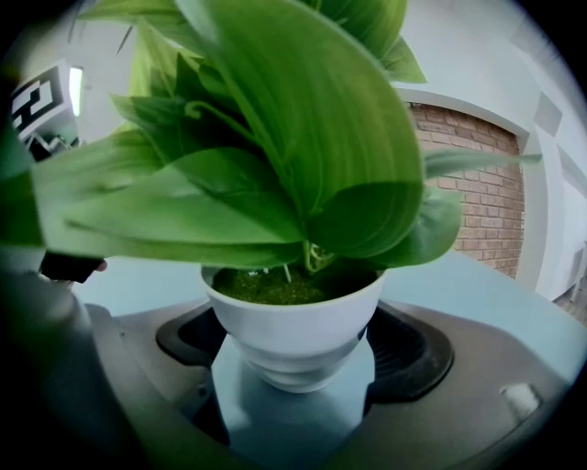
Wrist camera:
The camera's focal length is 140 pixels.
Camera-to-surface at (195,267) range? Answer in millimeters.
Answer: about 281mm
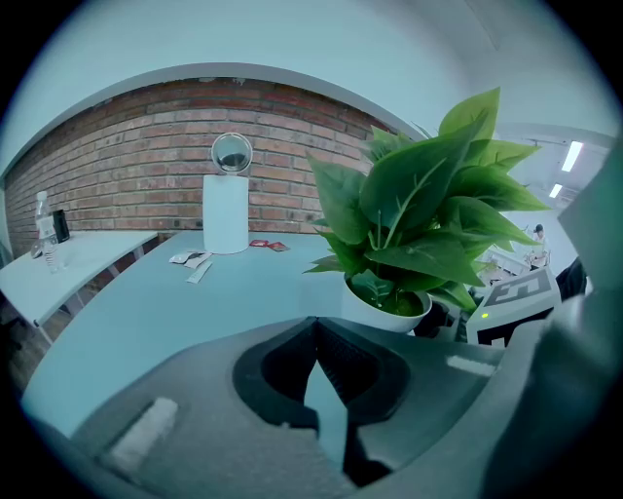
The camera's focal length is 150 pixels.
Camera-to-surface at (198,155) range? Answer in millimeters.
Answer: about 441mm
